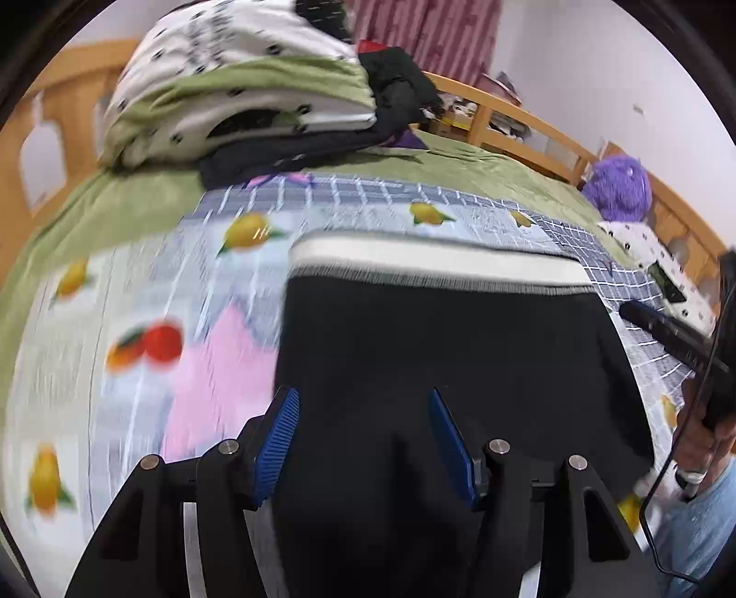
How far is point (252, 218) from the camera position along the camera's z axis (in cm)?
31.4

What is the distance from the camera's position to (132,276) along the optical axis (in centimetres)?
22.9

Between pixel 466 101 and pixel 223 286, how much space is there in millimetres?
2025

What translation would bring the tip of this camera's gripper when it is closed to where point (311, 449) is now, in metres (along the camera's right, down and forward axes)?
(-0.028, 0.035, 0.009)

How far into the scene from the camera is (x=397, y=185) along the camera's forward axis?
1.538 ft

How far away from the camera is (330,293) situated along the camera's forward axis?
188 mm

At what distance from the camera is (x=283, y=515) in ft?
0.379

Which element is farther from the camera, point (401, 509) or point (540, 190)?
point (540, 190)

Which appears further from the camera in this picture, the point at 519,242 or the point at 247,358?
the point at 519,242

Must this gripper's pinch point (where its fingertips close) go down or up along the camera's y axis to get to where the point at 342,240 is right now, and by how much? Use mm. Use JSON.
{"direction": "up", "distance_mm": 94}

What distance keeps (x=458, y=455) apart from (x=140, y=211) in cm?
49.5

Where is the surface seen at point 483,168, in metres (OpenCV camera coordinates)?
(0.370, -0.468, 0.728)

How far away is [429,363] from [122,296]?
29.5cm

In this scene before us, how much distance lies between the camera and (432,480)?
0.436ft

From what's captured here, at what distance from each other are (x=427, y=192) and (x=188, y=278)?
1.388 feet

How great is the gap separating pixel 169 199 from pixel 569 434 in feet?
1.859

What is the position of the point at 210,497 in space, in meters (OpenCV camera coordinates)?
(-0.038, 0.044, 0.052)

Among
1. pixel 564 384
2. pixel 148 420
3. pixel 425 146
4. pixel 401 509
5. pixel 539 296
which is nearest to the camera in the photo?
pixel 401 509

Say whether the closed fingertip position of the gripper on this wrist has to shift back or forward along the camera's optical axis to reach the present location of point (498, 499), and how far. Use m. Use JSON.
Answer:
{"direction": "back", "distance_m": 0.076}

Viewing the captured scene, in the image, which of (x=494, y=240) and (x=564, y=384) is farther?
(x=494, y=240)

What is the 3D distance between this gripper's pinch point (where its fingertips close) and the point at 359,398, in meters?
0.029

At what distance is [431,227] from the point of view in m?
0.365

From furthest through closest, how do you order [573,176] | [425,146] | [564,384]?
[573,176]
[425,146]
[564,384]

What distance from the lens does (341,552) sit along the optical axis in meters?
0.105

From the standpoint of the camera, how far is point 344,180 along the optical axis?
44.5 cm

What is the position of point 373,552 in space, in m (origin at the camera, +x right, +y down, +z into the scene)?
(0.005, 0.116, 0.106)

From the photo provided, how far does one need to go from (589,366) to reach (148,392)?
0.362m
